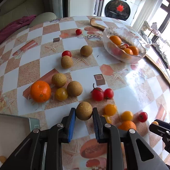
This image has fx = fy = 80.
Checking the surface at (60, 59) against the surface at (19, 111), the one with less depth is the surface at (19, 111).
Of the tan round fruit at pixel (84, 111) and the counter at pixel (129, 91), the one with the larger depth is the counter.
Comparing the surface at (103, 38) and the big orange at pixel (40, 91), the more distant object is the surface at (103, 38).
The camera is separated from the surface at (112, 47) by 15.6 centimeters.
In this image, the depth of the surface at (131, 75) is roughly 17.6 centimeters.
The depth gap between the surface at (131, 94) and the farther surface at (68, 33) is 6.6 centimeters.
